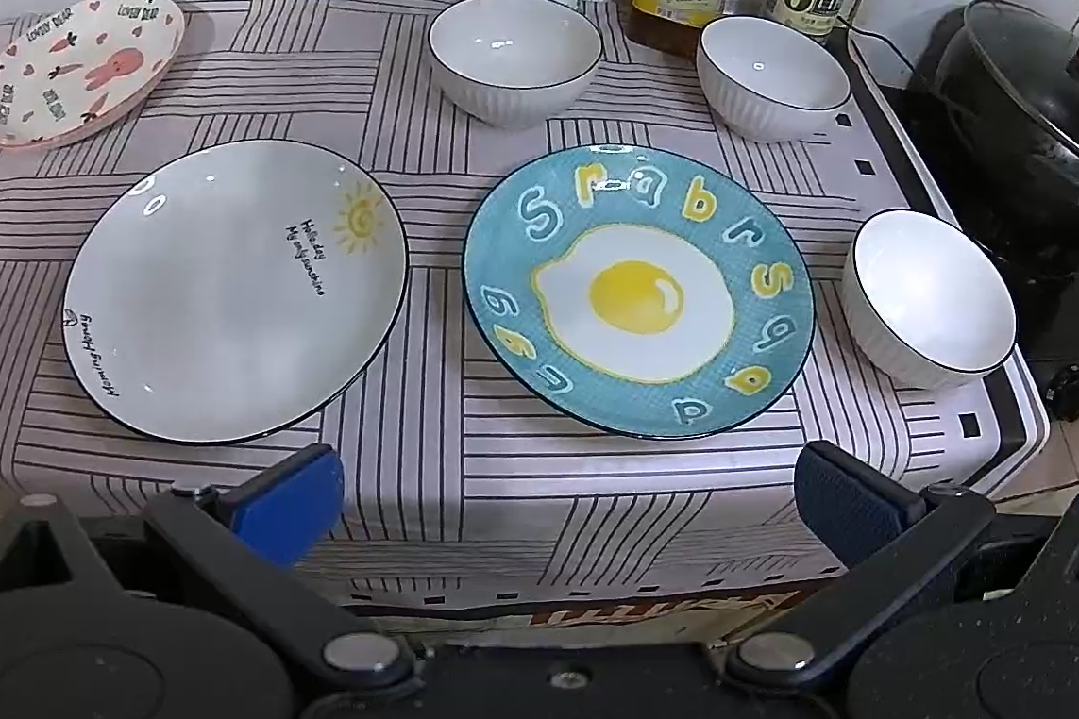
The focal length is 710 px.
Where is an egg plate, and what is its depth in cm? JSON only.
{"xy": [632, 282], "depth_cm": 41.0}
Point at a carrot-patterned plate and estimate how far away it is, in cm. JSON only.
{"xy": [81, 70], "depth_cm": 47.0}
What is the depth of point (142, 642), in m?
0.051
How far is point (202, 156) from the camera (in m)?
0.393
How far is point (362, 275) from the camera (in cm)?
38.0
